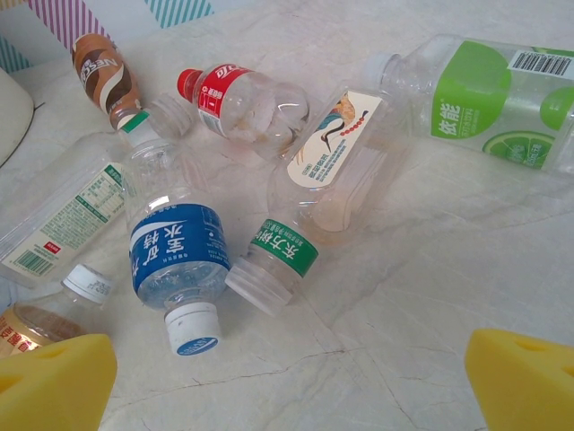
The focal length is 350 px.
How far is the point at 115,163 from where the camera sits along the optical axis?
0.29 m

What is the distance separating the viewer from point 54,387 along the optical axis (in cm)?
7.1

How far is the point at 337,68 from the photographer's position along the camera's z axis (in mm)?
339

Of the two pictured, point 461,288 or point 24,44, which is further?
point 24,44

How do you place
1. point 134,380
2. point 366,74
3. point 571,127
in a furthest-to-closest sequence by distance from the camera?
point 366,74 → point 134,380 → point 571,127

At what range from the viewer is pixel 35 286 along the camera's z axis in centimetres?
29.1

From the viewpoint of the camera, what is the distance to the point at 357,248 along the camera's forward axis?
242 millimetres

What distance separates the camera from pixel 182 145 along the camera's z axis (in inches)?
11.23

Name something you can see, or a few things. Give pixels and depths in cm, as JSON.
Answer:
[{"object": "green-banded bottle", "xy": [315, 197], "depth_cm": 20.9}]

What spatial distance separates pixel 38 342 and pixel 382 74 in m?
0.29

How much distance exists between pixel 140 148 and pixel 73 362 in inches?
9.37

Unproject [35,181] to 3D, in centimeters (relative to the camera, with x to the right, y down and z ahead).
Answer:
(-20.8, -2.9, 29.3)

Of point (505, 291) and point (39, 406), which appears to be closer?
point (39, 406)

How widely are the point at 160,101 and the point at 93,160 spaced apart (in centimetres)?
8.2

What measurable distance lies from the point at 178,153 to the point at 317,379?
19.1 centimetres

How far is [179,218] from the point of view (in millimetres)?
229

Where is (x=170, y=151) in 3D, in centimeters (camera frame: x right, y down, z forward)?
(-8.9, -5.2, 27.9)

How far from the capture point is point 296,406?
0.673ft
